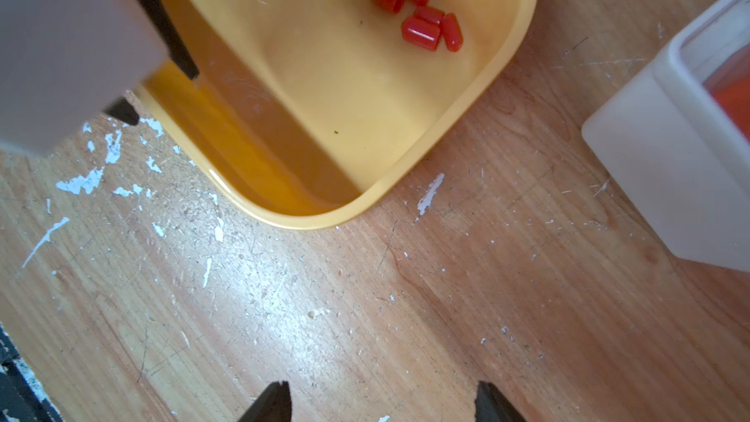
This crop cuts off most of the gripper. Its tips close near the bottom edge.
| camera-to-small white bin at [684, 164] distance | 11.9 cm |
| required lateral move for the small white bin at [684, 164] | right |
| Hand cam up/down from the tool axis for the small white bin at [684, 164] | up |
